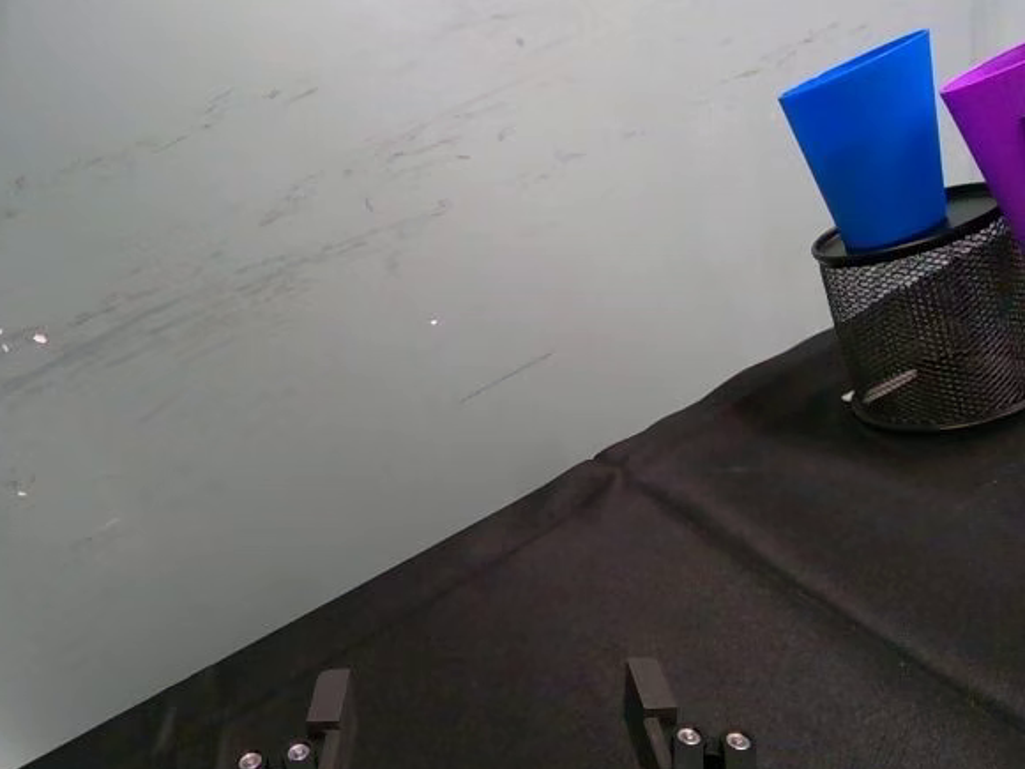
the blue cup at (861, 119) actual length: 8 cm.
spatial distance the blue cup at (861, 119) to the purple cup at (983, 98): 4 cm.
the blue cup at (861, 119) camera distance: 30 cm.
